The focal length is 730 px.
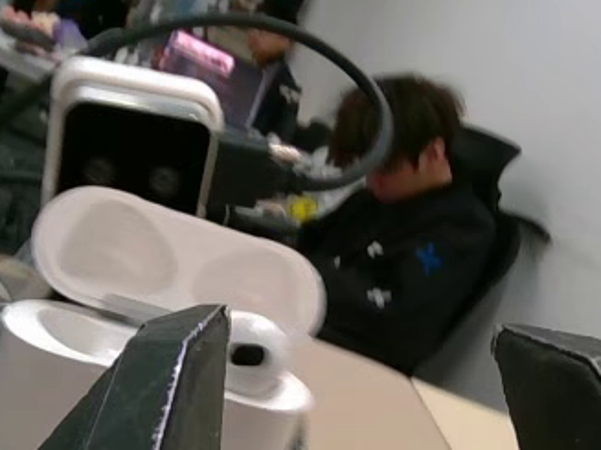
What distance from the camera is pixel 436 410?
0.742 metres

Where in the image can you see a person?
[403,247]

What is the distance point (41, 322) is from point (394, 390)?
2.070ft

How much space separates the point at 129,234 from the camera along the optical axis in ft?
0.602

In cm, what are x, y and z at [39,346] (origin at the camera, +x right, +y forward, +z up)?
(-4.8, 13.2, -2.2)

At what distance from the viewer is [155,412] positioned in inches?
2.66

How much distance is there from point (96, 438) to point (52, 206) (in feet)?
0.414

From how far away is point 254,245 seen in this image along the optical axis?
0.611ft

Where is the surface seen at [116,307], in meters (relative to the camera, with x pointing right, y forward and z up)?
(-0.043, 0.171, -0.020)

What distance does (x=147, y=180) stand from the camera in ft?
0.711

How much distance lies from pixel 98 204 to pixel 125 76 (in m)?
0.040

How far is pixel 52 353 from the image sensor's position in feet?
0.427

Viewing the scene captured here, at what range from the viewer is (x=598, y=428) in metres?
0.071

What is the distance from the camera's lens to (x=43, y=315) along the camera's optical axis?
0.152 meters

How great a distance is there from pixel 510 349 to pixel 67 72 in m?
0.147
